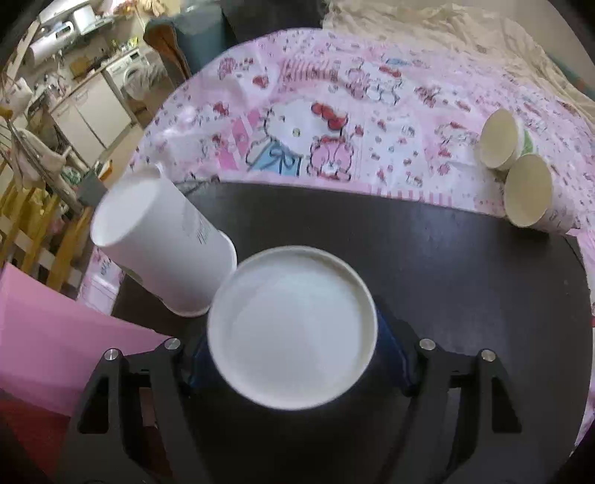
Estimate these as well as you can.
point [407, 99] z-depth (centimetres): 26.0
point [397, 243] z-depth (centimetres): 15.2
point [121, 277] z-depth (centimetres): 16.3
